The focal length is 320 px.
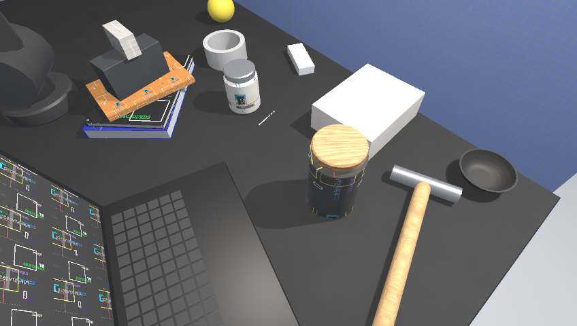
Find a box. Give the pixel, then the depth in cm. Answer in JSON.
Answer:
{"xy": [369, 106], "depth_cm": 57.9}

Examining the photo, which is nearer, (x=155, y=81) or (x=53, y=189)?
(x=53, y=189)

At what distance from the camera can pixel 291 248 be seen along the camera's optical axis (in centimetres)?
48.0

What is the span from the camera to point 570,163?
0.636m

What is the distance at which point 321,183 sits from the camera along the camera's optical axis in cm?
43.6

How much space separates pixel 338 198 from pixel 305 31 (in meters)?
0.746

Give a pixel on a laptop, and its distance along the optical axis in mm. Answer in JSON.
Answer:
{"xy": [133, 255], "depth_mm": 464}

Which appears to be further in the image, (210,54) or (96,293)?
(210,54)

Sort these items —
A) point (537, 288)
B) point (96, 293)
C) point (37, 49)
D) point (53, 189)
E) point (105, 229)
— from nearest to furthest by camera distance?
point (96, 293)
point (53, 189)
point (105, 229)
point (37, 49)
point (537, 288)

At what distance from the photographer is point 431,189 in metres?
0.516

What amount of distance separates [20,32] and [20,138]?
20.3cm

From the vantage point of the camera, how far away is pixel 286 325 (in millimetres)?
405

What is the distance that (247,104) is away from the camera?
633mm

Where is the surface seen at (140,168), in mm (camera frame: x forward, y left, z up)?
(577, 269, -10)

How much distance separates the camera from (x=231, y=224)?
49.3 cm

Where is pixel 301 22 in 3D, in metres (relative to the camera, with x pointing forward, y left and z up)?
(1.019, -0.040, 0.453)

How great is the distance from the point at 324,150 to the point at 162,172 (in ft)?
1.043

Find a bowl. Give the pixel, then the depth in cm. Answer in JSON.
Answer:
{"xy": [488, 171], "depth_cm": 55.5}

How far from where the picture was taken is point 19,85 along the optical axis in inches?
22.90

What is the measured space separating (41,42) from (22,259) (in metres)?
0.499
